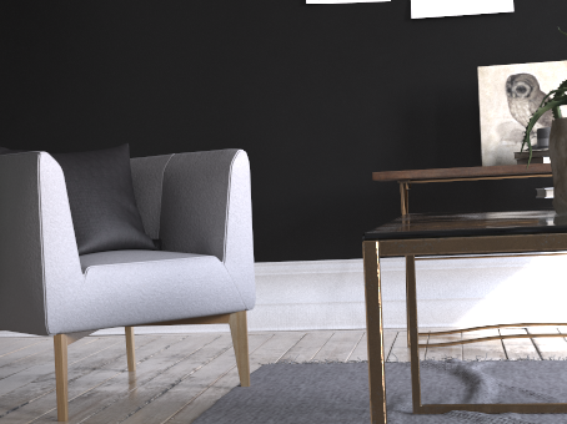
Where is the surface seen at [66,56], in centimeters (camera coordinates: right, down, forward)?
(-107, -77, 542)

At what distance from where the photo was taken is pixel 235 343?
12.0ft

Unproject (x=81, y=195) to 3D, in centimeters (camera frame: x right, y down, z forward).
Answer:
(-66, -6, 360)

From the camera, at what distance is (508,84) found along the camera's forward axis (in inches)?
190

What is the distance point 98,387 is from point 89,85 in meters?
2.03

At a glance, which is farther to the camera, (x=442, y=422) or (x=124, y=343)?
(x=124, y=343)

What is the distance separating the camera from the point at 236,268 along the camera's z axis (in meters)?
3.64

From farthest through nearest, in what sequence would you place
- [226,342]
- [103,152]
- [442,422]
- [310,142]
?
[310,142] > [226,342] > [103,152] > [442,422]

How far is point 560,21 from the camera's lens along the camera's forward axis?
5.07 m

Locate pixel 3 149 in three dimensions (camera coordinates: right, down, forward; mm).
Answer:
(-934, -210, 3646)

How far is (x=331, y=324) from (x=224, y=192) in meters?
1.72

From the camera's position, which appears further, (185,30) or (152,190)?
(185,30)

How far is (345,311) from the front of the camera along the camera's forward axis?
5.20 meters

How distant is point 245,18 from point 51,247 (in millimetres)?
2371

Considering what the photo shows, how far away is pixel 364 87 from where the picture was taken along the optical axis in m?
5.20

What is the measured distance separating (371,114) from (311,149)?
12.7 inches

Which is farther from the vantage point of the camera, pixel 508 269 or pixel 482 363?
pixel 508 269

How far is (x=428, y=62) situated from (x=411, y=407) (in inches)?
92.1

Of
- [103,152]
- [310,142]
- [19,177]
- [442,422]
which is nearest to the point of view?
[442,422]

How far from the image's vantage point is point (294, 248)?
17.3 ft

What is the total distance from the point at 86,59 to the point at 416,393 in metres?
2.95

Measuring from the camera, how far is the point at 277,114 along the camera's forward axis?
5.26 m

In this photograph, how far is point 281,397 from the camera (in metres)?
3.45
